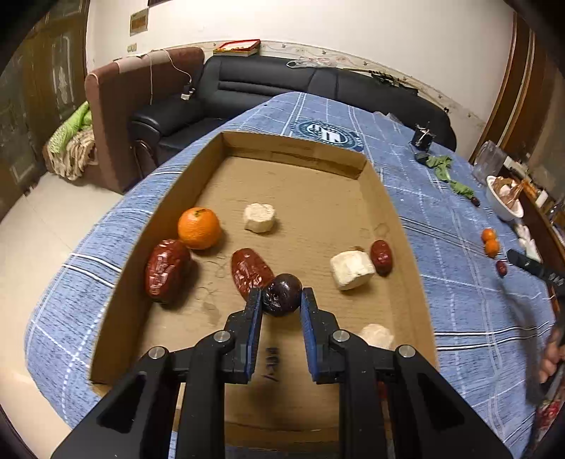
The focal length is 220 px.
I want to know how far the dark date at (282, 293) is from the cardboard box at (198, 176). Give it in centimeters. Answer in a sentence.
Answer:
Measured point to point, the dark date at (282, 293) and the cardboard box at (198, 176) are 16.1cm apart.
What's the range from the camera to the surface at (139, 242) (centimeters)? Answer in a sentence.
Answer:
Measured from the camera, the surface at (139, 242) is 12.8cm away.
Compare the depth of the black sofa at (247, 92) and the dark date at (282, 293). Which is farther? Answer in a sentence.
Answer:
Checking the black sofa at (247, 92) against the dark date at (282, 293), the farther from the camera turns out to be the black sofa.
